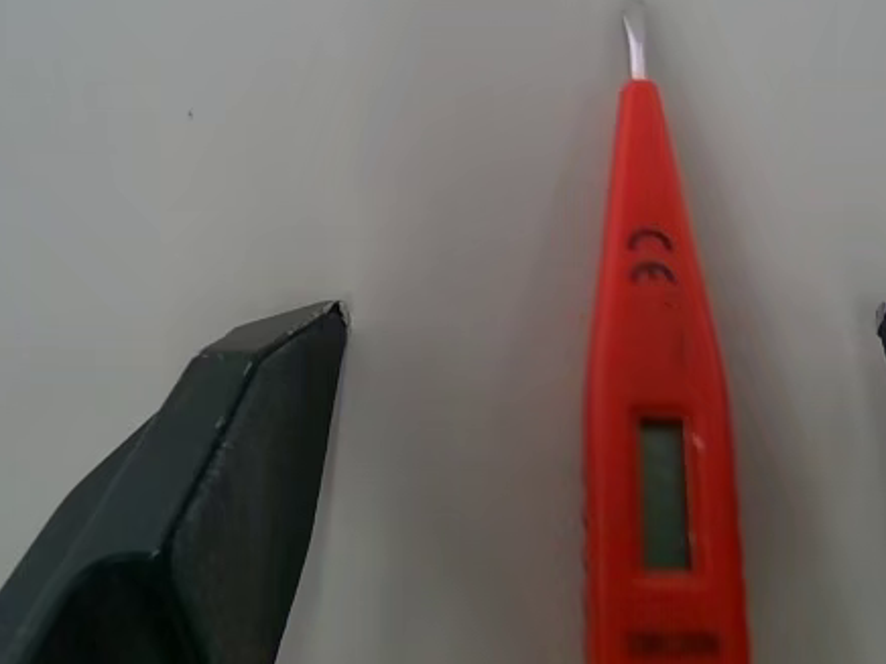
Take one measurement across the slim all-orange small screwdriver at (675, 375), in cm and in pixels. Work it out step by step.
Actual size ≈ 1.6 cm
Endpoints: (588, 376), (724, 375)
Size in the image = √((724 - 588)² + (376 - 375)²) = 136 px
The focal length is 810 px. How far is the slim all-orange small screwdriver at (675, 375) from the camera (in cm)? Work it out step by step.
Depth = focal length · actual size / size in the image = 810 · 1.6 / 136 = 9.5 cm
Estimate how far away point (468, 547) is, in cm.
9.8
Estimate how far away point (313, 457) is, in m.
0.095
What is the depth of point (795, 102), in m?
0.125
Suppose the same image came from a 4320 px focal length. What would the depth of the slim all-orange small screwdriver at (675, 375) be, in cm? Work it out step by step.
Depth = focal length · actual size / size in the image = 4320 · 1.6 / 136 = 50.8 cm
